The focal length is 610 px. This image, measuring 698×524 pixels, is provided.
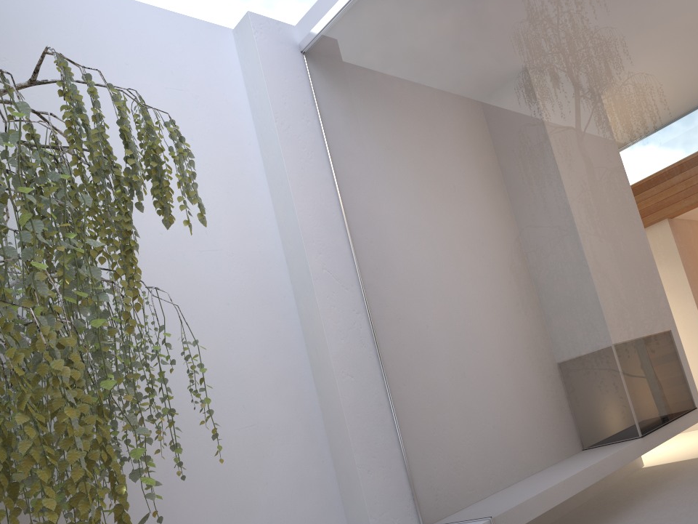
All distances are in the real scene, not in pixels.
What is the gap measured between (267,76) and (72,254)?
7.49 feet

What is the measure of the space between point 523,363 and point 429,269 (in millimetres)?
717

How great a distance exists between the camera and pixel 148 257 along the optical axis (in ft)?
10.1

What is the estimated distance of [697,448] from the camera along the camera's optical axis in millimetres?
1926

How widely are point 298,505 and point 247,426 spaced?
453 millimetres

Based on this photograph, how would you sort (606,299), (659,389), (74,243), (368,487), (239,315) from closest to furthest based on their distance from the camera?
(74,243)
(659,389)
(606,299)
(368,487)
(239,315)

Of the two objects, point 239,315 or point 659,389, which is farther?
point 239,315

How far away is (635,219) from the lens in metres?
2.14

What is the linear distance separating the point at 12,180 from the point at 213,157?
7.42ft

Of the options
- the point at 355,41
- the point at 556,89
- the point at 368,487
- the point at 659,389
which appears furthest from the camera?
the point at 355,41

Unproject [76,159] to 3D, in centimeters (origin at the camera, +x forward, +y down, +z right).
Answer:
(178, -25, -65)

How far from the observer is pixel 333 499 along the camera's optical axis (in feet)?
10.2

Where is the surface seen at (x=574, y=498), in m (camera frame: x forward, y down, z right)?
(2.35, 0.98, 0.93)

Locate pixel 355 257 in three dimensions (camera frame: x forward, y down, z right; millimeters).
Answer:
(3494, -23, 41)

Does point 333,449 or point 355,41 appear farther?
point 355,41

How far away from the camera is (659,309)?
205 cm

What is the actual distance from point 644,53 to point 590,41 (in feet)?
0.83

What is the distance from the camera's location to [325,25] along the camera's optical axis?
12.0 ft

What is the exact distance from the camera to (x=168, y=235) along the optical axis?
3185mm

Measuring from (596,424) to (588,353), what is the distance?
0.29 m

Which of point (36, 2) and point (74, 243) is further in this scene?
point (36, 2)

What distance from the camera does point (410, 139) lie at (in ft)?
10.3

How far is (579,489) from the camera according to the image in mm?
2327
